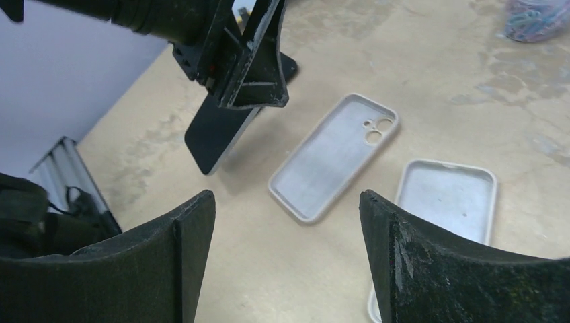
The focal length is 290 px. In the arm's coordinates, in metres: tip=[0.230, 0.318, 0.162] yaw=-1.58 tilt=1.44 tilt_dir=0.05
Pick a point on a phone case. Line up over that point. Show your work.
Phone case: at (355, 130)
Spot straight below the gripper: (355, 258)
Offset right in the picture ≈ 0.017 m
Offset up in the picture ≈ 0.134 m
Picture right, in the arm's axes = (cos(yaw), sin(yaw)) = (cos(-1.58), sin(-1.58)) = (-0.009, -1.000)
Picture up, in the arm's axes = (-sin(yaw), cos(yaw)) = (1.000, -0.009)
Move = offset right × picture right + offset up × picture up = 0.017 × (-0.009, -1.000) + 0.134 × (1.000, -0.009) = (0.134, -0.018) m
Goal = tip + move = (0.230, 0.318) + (0.134, -0.018) = (0.364, 0.300) m
Distance to move = √(0.134² + (-0.018)²) = 0.135 m
Lined up to begin with (within 0.02 m)? 0.135 ≥ 0.02, so no
